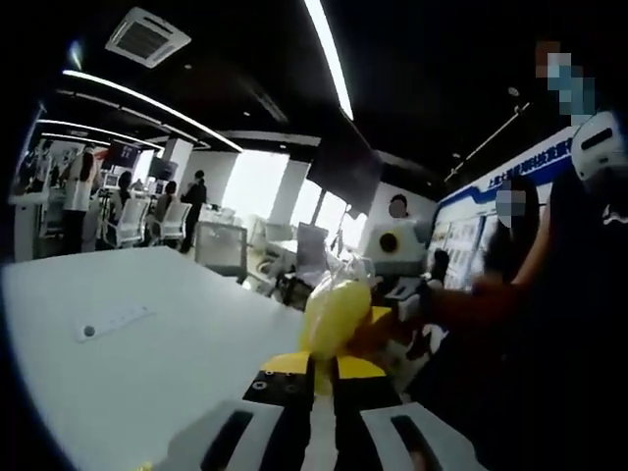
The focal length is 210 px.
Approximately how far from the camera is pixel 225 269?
53.64 inches

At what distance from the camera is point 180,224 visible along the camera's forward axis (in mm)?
2449

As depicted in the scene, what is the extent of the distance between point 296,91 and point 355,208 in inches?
102.30

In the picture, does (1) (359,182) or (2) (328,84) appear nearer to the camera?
(1) (359,182)

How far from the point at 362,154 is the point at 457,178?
278.6 cm

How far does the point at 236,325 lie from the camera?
576mm

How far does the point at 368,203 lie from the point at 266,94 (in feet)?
8.942

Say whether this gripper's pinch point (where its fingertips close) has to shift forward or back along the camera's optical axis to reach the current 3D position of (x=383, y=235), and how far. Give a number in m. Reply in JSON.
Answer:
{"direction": "forward", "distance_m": 0.119}

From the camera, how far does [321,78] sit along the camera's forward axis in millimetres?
1969

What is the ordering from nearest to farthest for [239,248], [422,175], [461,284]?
[239,248], [461,284], [422,175]

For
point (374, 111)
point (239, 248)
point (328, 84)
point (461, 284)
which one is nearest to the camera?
point (239, 248)

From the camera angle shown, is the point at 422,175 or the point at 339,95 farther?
the point at 422,175

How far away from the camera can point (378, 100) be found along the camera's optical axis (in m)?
2.081

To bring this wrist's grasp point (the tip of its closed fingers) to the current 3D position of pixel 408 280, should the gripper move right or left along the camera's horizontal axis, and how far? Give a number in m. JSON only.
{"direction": "right", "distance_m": 0.102}

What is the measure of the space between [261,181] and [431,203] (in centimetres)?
395.2

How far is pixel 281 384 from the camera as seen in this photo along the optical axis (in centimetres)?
7.5

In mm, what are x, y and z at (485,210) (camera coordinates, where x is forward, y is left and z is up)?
(1718, -1752, 471)

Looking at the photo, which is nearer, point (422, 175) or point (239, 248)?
point (239, 248)

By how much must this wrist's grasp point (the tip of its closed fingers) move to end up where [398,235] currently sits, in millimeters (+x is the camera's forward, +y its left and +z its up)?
(111, -91, 73)

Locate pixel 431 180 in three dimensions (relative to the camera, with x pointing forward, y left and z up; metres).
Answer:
(3.210, -1.928, 1.326)

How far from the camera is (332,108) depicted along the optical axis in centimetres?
268.1

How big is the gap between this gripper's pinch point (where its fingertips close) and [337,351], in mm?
16

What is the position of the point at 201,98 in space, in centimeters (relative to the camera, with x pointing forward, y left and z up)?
(254.3, 229.4, 290.9)

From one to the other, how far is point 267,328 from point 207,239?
0.942m

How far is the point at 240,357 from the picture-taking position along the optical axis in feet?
1.454

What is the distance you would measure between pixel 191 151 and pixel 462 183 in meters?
7.099

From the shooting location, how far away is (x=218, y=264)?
51.79 inches
